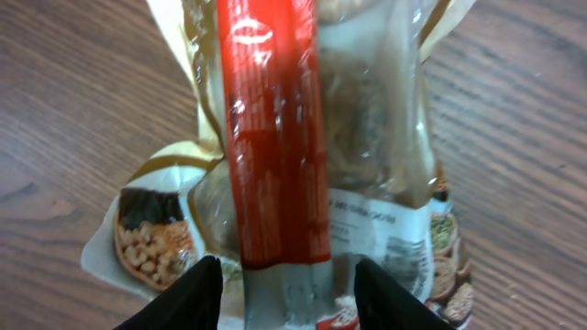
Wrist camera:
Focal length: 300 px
**Across and up/down, how far is the glossy red wrapper strip at (x=268, y=27) from where the TCP is pointing (mm)? Number only. Use signs: + is right and down.**
-6, -71

**The glossy red wrapper strip at (x=268, y=27) — how far ahead of the fingertips along the approach axis (mm)? Number only.**
21

